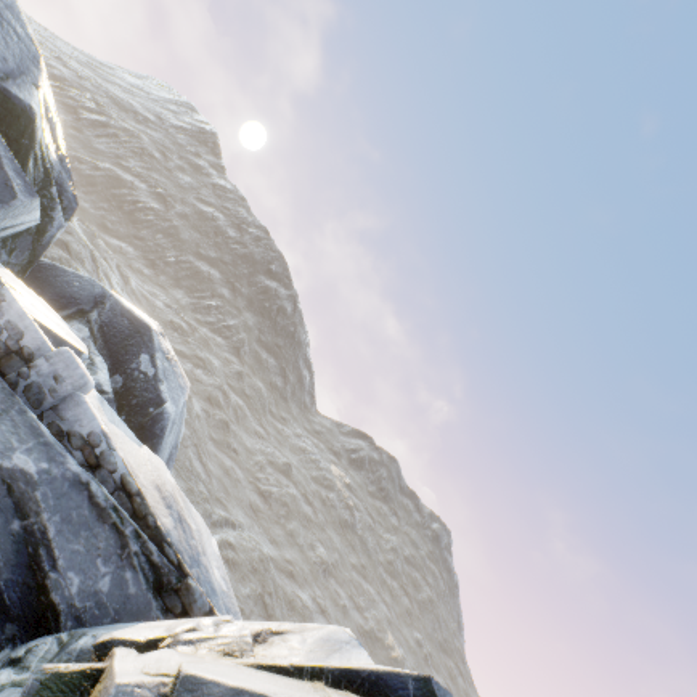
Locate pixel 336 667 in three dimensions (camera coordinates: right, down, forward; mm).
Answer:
(-148, 3147, 5233)

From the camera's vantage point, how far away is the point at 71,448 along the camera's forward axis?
7.44m

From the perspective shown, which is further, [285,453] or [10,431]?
[285,453]

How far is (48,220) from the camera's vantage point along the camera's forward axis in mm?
15674

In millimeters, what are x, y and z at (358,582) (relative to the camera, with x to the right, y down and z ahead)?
(952, 29112, 65854)

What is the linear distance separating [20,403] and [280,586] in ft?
130

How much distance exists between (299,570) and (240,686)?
48736 mm

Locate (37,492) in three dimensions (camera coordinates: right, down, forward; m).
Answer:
(-3.81, 1.74, 6.12)

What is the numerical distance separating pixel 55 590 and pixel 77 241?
119 feet

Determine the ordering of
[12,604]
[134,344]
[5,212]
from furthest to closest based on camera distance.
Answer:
[134,344]
[5,212]
[12,604]

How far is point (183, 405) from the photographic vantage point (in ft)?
65.1

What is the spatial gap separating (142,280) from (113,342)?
55833 mm

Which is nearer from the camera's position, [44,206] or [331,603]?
[44,206]

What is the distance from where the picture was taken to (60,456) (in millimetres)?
6546

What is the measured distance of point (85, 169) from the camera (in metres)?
71.5

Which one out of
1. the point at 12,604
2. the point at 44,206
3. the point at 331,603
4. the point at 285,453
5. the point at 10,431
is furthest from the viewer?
the point at 285,453

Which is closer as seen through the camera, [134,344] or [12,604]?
[12,604]

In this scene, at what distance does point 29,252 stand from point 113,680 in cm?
1556

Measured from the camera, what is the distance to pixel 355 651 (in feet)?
21.7

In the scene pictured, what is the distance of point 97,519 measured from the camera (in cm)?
658

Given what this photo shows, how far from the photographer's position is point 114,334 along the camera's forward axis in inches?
678

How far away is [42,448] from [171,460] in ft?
48.6

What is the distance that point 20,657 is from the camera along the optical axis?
16.8ft
